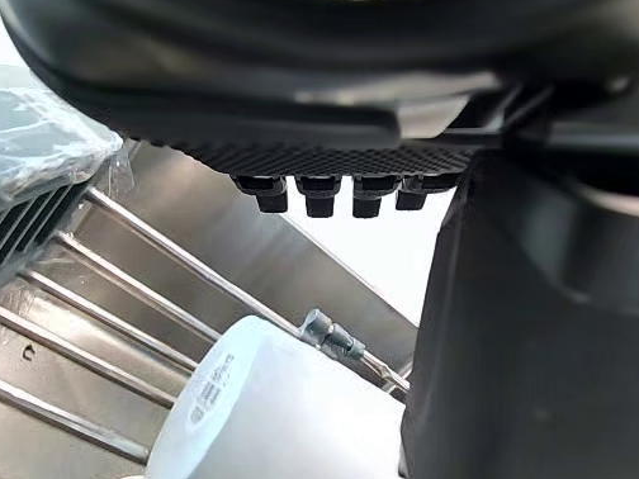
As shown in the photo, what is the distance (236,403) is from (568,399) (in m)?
0.09

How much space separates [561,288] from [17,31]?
0.07m

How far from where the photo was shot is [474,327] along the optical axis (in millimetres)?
50

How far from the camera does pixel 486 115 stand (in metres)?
0.05

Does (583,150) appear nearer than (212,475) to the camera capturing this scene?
Yes

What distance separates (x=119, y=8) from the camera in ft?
0.14

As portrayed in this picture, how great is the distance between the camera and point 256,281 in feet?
1.09

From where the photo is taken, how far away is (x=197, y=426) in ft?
0.38

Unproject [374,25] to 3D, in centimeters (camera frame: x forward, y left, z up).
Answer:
(4.1, -0.6, 2.2)

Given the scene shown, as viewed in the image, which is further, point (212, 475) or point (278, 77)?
point (212, 475)

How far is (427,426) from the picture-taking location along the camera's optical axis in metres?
0.06

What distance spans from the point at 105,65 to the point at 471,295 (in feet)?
0.18

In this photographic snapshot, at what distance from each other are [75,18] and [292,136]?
0.03 meters

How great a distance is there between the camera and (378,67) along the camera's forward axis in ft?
0.14

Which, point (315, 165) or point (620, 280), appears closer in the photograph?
point (620, 280)

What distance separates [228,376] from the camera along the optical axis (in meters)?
0.12

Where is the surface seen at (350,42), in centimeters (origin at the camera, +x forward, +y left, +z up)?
(4.2, -0.3, 2.1)

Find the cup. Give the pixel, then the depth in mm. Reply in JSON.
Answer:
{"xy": [275, 440], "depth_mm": 108}
